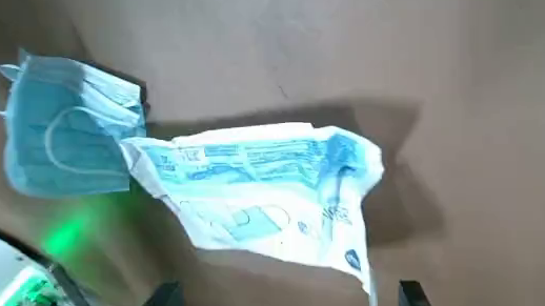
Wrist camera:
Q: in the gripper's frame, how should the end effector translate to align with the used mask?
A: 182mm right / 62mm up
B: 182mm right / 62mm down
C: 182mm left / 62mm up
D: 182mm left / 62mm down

C

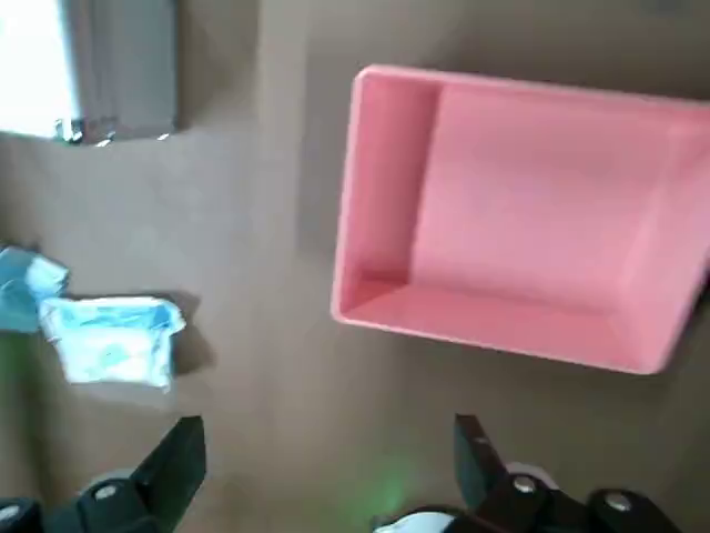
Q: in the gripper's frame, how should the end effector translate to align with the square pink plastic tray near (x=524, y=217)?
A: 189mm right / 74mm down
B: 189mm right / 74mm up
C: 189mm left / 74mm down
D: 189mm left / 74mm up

B

